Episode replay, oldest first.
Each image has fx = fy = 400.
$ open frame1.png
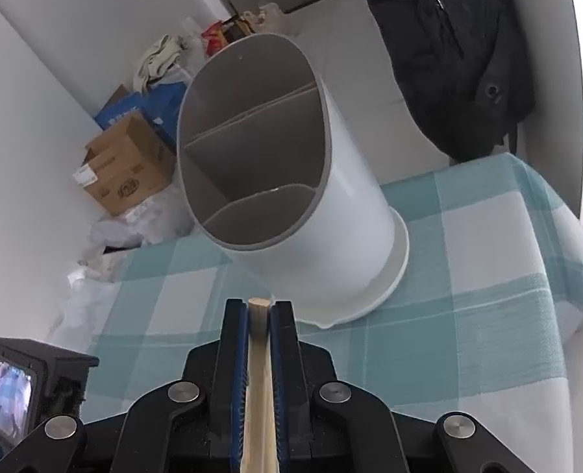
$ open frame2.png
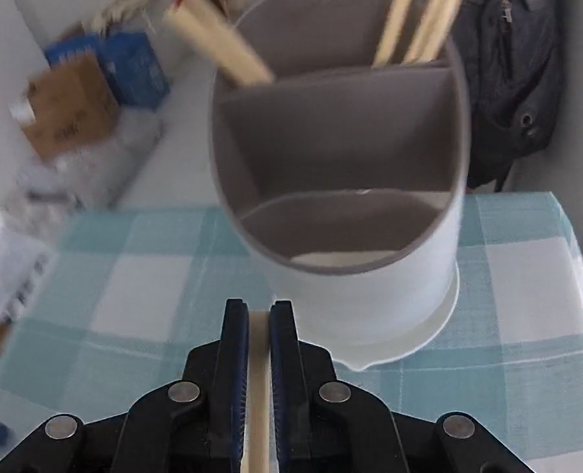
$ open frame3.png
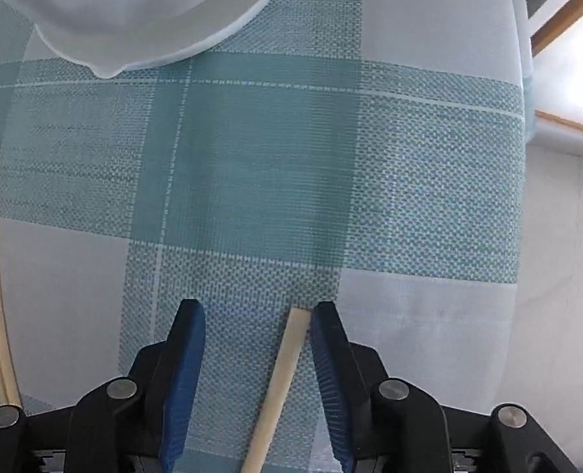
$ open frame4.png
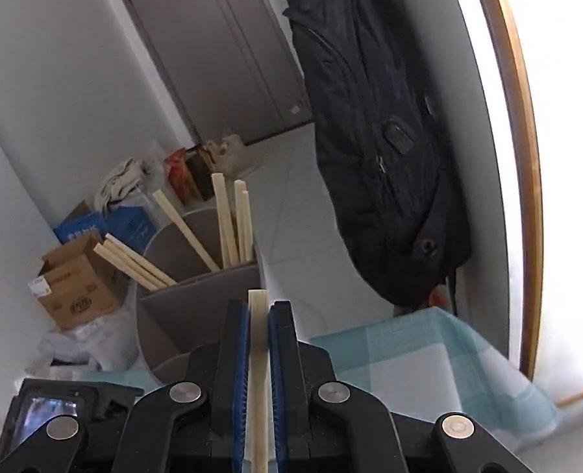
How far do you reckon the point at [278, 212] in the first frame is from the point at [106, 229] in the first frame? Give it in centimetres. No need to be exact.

114

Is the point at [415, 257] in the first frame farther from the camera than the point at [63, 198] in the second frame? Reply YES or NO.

NO

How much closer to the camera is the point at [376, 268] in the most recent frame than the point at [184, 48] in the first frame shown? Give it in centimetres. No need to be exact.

87

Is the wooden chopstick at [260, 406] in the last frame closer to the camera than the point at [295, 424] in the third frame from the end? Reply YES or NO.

NO

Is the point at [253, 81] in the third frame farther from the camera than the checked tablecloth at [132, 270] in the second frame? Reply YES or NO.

NO

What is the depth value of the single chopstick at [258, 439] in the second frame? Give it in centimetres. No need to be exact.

10

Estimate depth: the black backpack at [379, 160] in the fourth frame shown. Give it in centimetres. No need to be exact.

42

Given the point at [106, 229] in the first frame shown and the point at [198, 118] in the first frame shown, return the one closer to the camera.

point at [198, 118] in the first frame shown

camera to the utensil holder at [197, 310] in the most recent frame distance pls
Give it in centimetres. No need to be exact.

29

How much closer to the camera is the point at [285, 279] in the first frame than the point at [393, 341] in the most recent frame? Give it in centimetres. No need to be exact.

10

